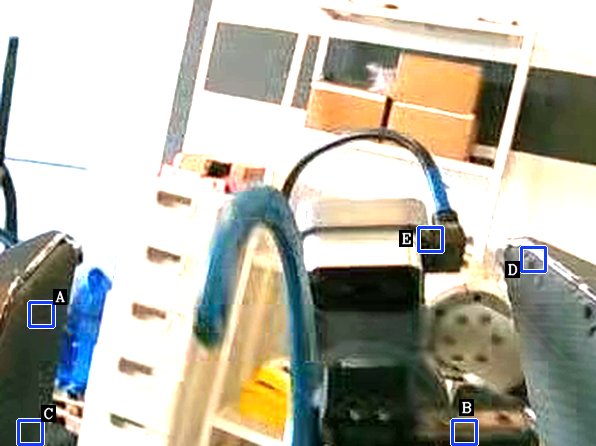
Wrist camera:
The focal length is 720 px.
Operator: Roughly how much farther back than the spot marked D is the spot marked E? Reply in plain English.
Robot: The distance from the camera to the spot marked E minus the distance to the spot marked D comes out to 7.6 inches.
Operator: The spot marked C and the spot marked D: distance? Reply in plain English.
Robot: Measured in 3D, the distance from the spot marked C to the spot marked D is 2.8 inches.
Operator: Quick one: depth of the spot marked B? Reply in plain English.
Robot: From where the picture was taken, the spot marked B is about 11.4 inches away.
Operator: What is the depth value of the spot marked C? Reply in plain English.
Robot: The spot marked C is at a depth of 3.4 inches.
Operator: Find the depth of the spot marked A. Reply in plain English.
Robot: Along the camera's viewing axis, the spot marked A is 3.5 inches out.
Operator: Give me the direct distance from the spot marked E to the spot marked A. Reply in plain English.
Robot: The spot marked E and the spot marked A sit about 8.9 inches from each other.
